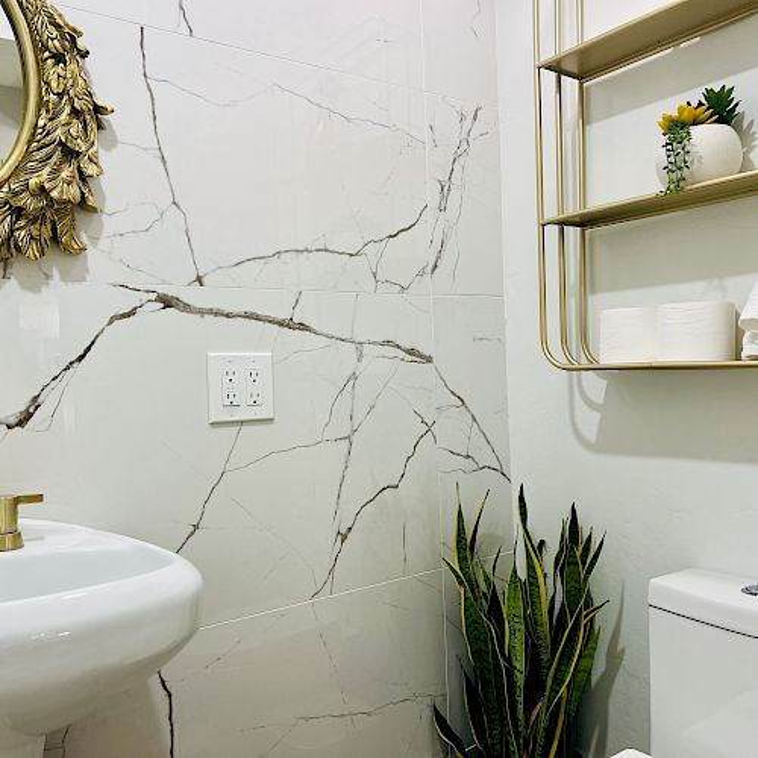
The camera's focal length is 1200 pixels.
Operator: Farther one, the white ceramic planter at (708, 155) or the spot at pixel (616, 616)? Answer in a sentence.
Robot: Given the white ceramic planter at (708, 155) and the spot at pixel (616, 616), the farther one from the lens is the spot at pixel (616, 616).
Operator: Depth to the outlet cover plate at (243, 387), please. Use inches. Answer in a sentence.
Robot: The outlet cover plate at (243, 387) appears at a camera distance of 78.0 inches.
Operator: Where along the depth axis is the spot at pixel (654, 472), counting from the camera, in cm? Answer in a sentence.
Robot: From the viewpoint of this photo, the spot at pixel (654, 472) is 208.9 centimetres away.
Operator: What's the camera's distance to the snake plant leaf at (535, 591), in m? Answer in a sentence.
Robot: The camera sees the snake plant leaf at (535, 591) at a depth of 2.085 metres.
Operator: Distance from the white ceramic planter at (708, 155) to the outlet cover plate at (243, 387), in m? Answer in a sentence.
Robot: Taking depth into account, the outlet cover plate at (243, 387) and the white ceramic planter at (708, 155) are 0.832 metres apart.
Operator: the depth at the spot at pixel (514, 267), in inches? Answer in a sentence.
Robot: From where the picture was taken, the spot at pixel (514, 267) is about 91.8 inches away.
